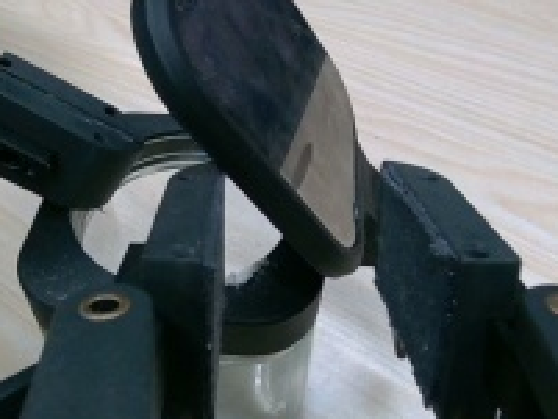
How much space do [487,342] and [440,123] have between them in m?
0.26

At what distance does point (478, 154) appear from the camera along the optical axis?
30.4 centimetres

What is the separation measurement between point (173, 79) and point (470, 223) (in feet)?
0.15

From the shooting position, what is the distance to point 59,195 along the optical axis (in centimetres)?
14.3

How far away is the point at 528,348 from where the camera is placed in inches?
2.70

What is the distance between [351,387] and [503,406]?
0.471ft

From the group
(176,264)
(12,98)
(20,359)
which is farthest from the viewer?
(20,359)

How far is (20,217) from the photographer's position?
262 mm

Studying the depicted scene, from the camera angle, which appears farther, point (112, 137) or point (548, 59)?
point (548, 59)

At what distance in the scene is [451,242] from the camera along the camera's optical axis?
0.08 metres

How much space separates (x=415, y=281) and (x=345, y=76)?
0.902 feet

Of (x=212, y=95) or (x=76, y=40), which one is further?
(x=76, y=40)

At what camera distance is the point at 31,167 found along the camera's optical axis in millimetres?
138

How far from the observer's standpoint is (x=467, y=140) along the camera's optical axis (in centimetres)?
31.0

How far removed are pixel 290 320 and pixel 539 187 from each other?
207 millimetres

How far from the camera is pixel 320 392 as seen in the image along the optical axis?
212mm

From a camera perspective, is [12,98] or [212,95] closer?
[212,95]

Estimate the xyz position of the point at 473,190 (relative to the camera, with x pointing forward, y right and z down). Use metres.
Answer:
(0.286, 0.090, -0.009)

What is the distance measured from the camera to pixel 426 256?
0.08 meters

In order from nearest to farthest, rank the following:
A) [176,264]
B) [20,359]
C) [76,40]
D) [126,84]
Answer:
[176,264], [20,359], [126,84], [76,40]

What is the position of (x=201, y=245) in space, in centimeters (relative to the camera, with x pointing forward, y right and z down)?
(7.4, -1.0, 0.4)

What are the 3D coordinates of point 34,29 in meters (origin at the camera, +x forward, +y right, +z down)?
(0.373, -0.156, -0.116)

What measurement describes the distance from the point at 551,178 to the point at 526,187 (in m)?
0.01
